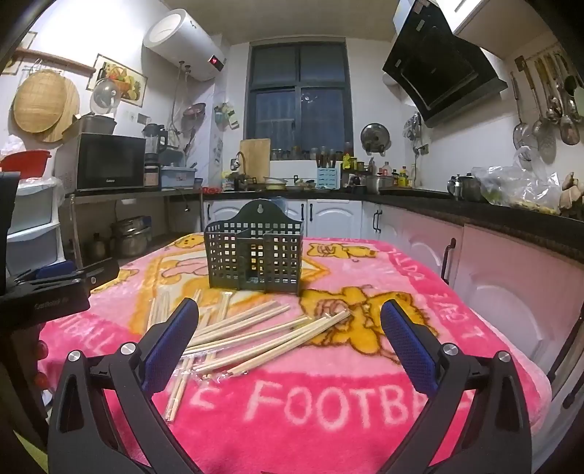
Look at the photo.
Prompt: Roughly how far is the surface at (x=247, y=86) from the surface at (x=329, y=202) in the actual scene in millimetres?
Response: 1686

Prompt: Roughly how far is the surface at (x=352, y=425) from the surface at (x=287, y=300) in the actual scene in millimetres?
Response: 246

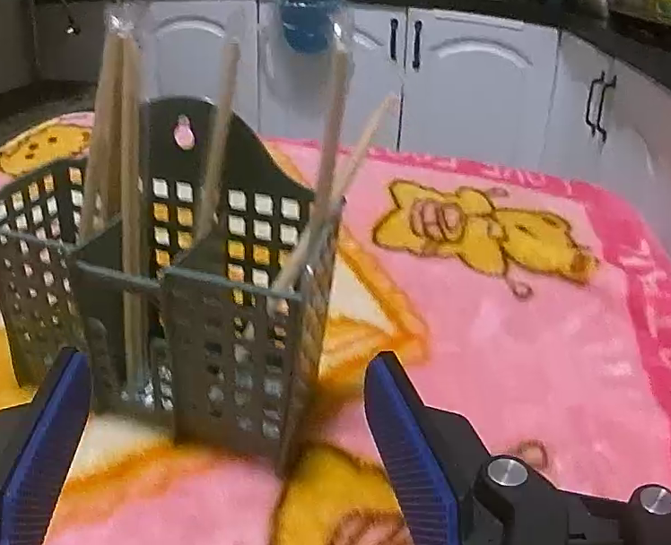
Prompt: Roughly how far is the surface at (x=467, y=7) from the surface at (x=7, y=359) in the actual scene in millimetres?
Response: 1326

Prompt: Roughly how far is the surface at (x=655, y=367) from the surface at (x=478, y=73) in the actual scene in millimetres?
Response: 1154

